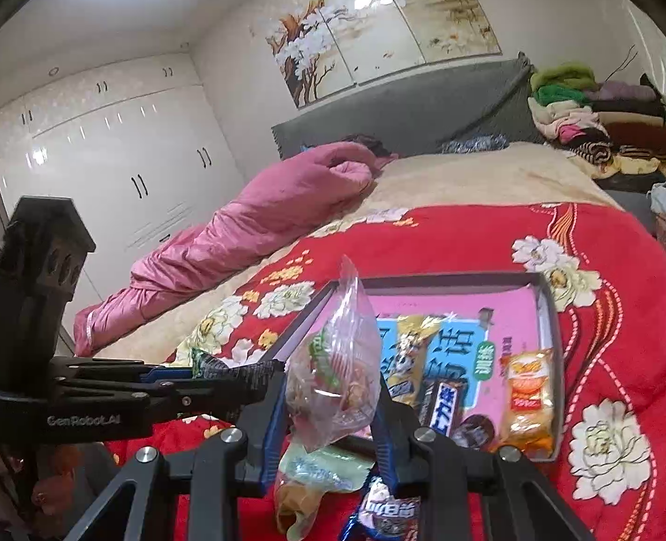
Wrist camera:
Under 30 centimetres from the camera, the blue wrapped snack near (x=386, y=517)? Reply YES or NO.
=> YES
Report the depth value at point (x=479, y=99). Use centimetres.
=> 148.4 centimetres
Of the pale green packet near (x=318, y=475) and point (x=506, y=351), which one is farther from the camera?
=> Point (x=506, y=351)
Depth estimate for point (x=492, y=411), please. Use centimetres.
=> 18.3 centimetres
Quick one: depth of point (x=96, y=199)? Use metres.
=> 1.667 metres
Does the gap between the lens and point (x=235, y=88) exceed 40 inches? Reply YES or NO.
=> YES
